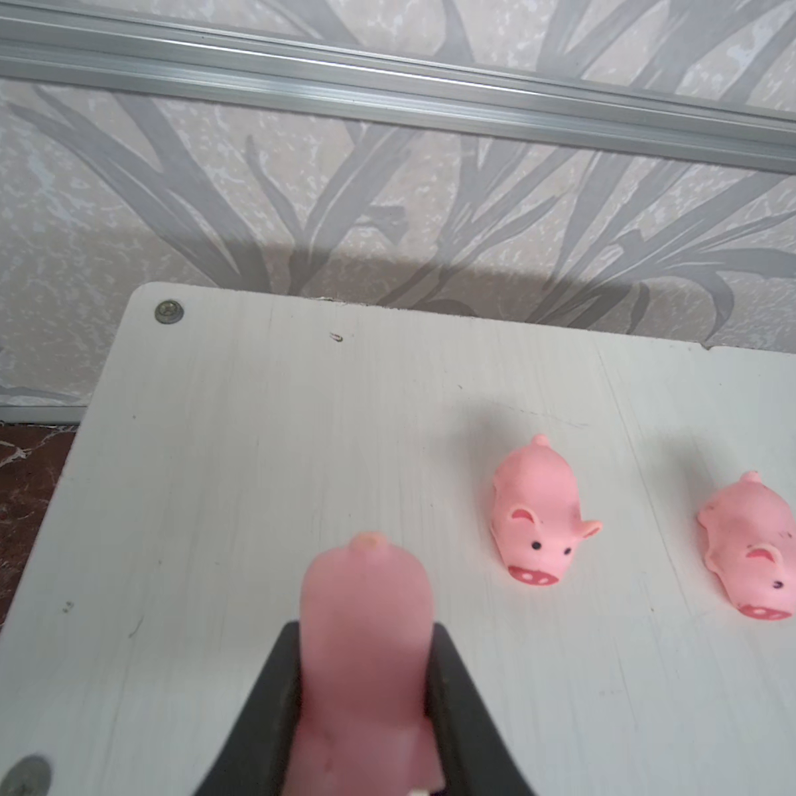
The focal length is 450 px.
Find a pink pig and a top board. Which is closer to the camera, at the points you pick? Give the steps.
Pink pig: at (763, 565), depth ≈ 16.3 cm
Top board: at (285, 424), depth ≈ 18.8 cm
Comparison: 16.3 < 18.8
Answer: pink pig
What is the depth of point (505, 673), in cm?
15.1
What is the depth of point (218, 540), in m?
0.159
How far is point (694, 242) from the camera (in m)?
0.468
